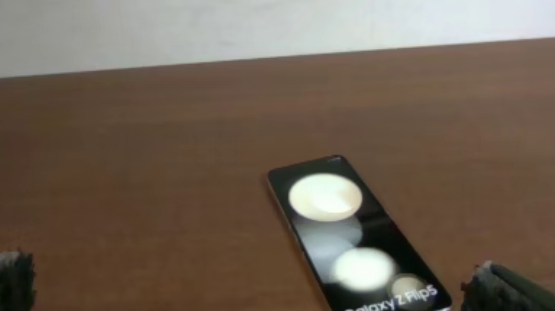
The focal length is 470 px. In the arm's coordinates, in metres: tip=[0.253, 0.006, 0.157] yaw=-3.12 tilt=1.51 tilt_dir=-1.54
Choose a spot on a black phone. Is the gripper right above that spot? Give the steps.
Black phone: at (384, 292)
Going straight down, the gripper lands: below the picture
Error right in the picture: about 0.061 m
Error up in the picture: about 0.128 m
Picture right, in the arm's axes = (cos(yaw), sin(yaw)) = (cos(-3.12), sin(-3.12)) = (-1.000, -0.022)
Picture up, in the arm's axes = (-sin(yaw), cos(yaw)) = (0.022, -1.000)
Move = error right * picture right + error up * picture up = 0.061 * (-1.000, -0.022) + 0.128 * (0.022, -1.000) = (-0.058, -0.129) m
Goal = tip + move = (0.253, 0.006) + (-0.058, -0.129) = (0.195, -0.123) m
Distance to move = sqrt((-0.058)^2 + (-0.129)^2) = 0.141 m
Lined up (within 0.02 m)? 0.141 >= 0.02, so no
